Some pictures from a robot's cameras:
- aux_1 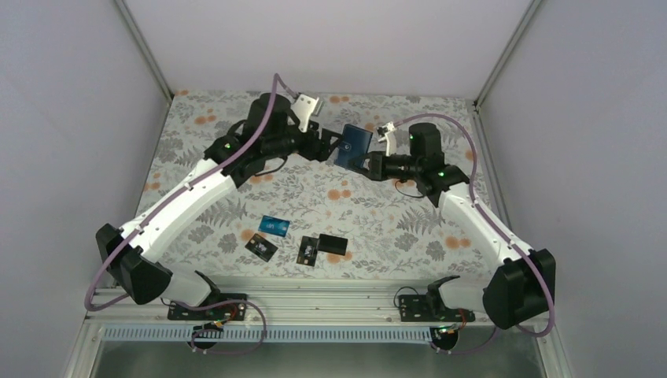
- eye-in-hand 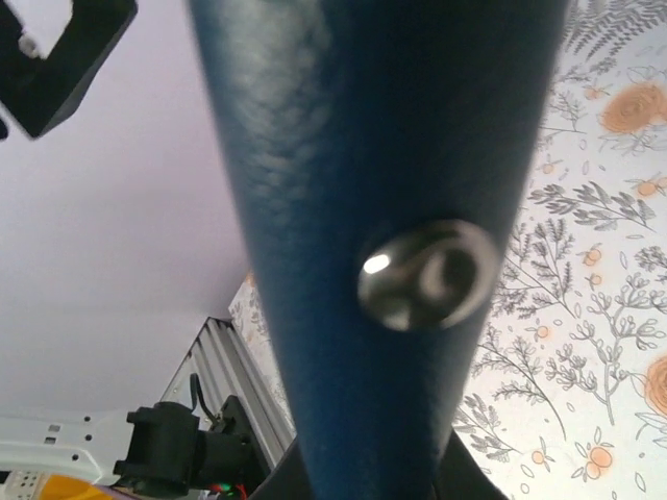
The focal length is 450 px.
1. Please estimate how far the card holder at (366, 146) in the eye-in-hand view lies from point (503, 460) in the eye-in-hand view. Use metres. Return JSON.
{"result_m": 0.345}
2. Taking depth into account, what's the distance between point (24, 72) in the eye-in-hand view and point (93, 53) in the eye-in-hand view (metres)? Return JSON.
{"result_m": 0.036}
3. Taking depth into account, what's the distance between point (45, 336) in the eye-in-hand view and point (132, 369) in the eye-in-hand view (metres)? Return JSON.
{"result_m": 0.144}
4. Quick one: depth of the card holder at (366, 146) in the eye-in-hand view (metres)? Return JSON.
{"result_m": 0.034}
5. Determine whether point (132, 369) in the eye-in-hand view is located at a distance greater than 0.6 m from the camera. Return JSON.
{"result": true}
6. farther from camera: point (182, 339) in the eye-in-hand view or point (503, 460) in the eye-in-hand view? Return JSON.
{"result": "point (182, 339) in the eye-in-hand view"}
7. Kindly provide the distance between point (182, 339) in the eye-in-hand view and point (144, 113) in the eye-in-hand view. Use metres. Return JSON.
{"result_m": 0.382}
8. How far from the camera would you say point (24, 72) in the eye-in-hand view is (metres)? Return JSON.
{"result_m": 0.151}
